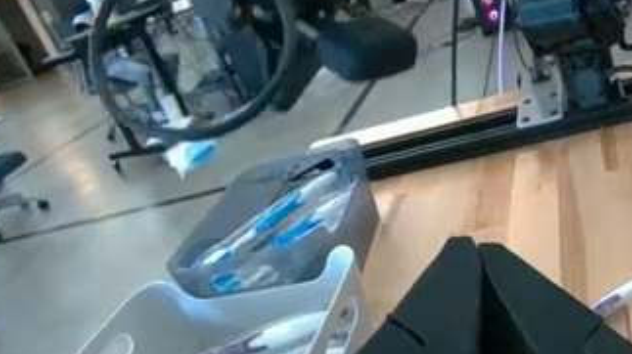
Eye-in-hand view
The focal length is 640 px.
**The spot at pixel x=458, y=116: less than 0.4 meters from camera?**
no

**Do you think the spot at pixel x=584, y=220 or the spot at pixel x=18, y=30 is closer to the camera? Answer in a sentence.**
The spot at pixel x=584, y=220 sits closer.

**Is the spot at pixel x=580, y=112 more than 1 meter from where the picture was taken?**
no

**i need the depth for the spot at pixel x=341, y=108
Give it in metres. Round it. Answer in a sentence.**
I'd say 3.9 meters.

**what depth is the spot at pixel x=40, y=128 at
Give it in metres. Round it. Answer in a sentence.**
The spot at pixel x=40, y=128 sits about 5.5 meters away.

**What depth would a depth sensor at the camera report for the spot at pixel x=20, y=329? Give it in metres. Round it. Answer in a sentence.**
It's roughly 3.0 meters from the lens.

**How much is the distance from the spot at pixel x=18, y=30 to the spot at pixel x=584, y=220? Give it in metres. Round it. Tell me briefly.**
Around 5.9 meters.

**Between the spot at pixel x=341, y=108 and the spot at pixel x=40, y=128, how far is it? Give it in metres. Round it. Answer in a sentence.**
My estimate is 2.8 meters.

